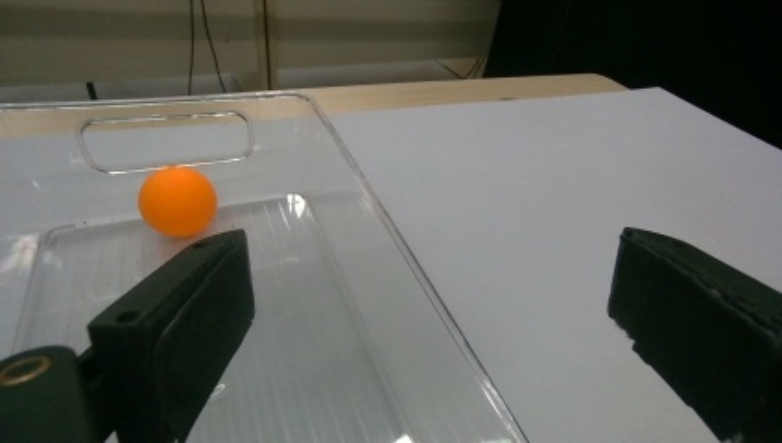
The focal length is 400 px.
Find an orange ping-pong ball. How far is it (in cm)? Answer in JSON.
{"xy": [177, 196], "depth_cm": 22.4}
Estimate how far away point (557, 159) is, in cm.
38.3
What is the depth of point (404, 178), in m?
0.325
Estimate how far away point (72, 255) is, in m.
0.222
